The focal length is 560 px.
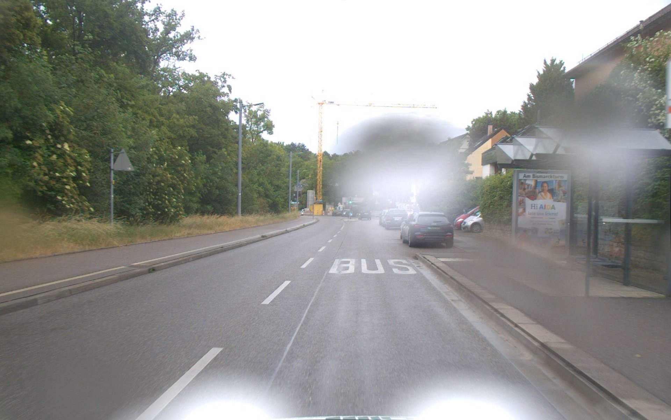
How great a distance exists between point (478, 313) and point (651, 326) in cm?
238

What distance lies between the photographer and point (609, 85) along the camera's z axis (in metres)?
16.9

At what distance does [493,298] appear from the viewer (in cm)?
875

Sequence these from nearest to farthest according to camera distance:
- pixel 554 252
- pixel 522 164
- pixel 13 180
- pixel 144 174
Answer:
1. pixel 522 164
2. pixel 554 252
3. pixel 13 180
4. pixel 144 174

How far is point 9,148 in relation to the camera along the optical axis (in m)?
16.9

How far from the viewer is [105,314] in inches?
309

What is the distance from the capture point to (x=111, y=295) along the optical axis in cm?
947

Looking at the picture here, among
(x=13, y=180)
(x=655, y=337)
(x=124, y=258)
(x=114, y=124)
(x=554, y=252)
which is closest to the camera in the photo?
(x=655, y=337)

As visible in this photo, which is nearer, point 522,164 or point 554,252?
point 522,164

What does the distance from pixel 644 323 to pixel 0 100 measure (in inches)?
684

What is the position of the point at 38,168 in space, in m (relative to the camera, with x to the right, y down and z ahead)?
(-9.26, -1.12, 17.29)

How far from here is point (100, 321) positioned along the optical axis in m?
7.18

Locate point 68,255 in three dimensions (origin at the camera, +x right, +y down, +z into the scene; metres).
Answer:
(-7.19, 1.22, 14.88)

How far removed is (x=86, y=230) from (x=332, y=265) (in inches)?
322

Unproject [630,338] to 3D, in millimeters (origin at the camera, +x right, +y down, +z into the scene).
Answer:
(3106, 1347, 6060)

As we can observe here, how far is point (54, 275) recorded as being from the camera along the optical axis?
1081 centimetres

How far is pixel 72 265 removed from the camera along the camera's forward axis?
12636 millimetres

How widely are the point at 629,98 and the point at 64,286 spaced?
13.6 metres

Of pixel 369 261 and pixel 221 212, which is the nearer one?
pixel 369 261

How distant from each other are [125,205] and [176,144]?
12.2 m

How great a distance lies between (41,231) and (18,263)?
257cm

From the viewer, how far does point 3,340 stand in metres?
6.20

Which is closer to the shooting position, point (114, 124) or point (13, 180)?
point (13, 180)
